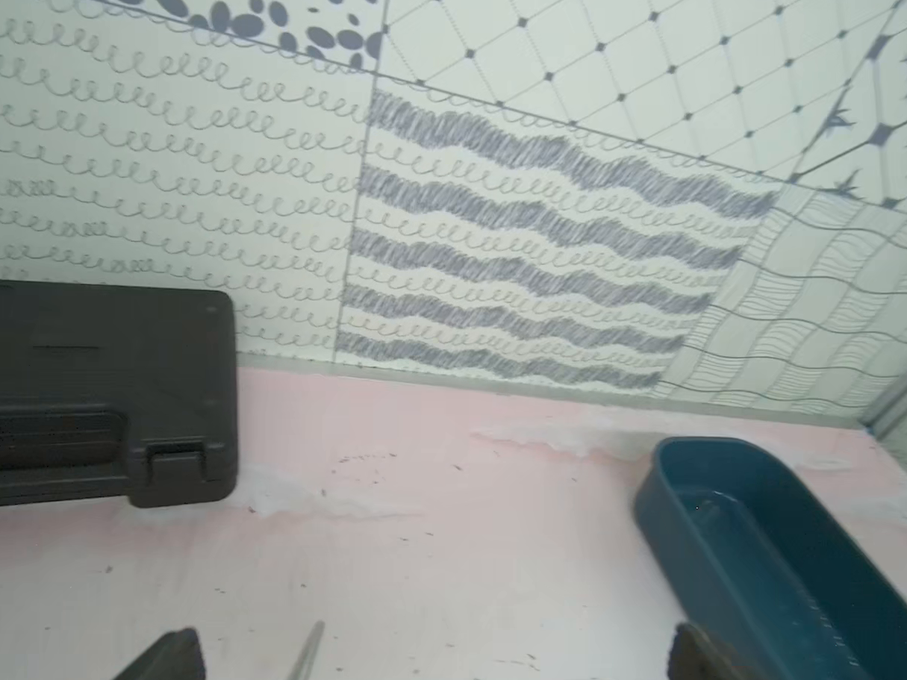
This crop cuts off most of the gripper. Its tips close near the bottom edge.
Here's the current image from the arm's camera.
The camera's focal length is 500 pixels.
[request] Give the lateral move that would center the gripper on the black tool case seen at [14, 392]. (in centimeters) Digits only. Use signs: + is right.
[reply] -28.1
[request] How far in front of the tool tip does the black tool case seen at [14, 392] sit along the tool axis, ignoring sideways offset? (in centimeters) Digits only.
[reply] 23.2
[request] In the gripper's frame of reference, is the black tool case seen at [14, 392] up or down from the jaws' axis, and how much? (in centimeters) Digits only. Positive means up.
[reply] -7.5
